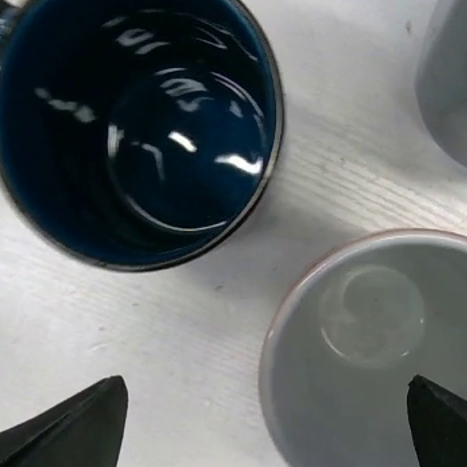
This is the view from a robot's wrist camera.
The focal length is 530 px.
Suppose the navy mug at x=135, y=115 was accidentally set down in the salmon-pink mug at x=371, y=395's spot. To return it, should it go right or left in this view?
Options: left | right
left
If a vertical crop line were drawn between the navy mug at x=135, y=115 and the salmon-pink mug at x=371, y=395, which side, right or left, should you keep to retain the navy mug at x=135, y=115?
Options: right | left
left
